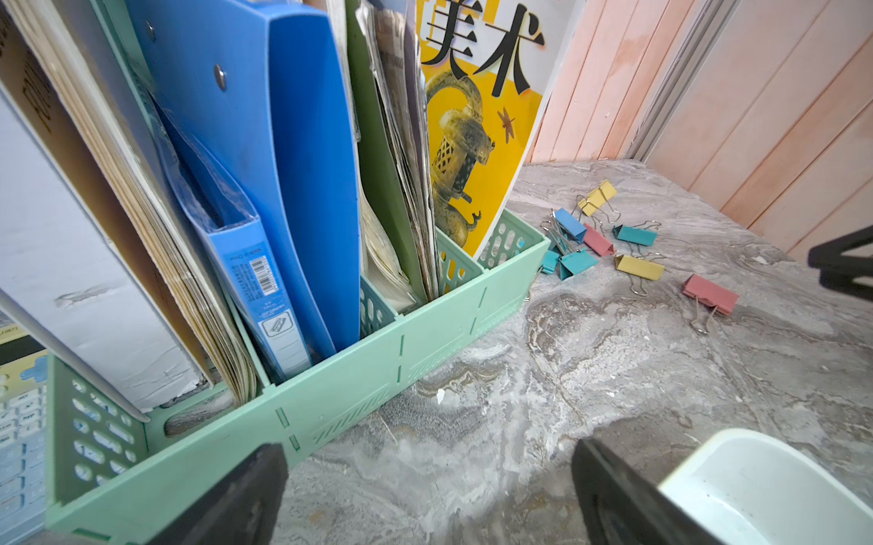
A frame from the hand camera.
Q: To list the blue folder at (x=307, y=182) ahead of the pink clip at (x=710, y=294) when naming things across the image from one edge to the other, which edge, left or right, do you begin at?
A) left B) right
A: A) left
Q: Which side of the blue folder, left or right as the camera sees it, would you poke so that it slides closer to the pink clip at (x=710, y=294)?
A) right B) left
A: B) left
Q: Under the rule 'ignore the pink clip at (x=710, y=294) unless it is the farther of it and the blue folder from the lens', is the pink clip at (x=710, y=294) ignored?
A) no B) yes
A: A) no
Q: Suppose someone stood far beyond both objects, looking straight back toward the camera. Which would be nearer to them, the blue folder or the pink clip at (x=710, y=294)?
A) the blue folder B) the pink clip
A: B) the pink clip
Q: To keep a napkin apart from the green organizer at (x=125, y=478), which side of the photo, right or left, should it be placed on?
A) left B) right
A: B) right
